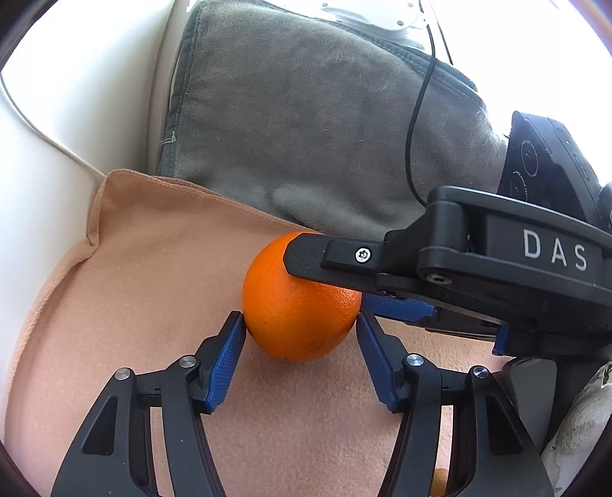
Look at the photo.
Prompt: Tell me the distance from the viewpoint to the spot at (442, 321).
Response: About 4.3 inches.

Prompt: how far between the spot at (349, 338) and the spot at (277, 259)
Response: They're about 3.7 inches apart.

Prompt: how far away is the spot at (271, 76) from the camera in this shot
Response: The camera is 5.4 inches from the spot at (271, 76).

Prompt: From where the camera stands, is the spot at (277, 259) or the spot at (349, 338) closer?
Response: The spot at (277, 259) sits closer.

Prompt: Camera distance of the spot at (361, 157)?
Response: Depth: 6.8 inches.

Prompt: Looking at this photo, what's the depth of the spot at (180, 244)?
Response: Somewhere near 6.5 inches.

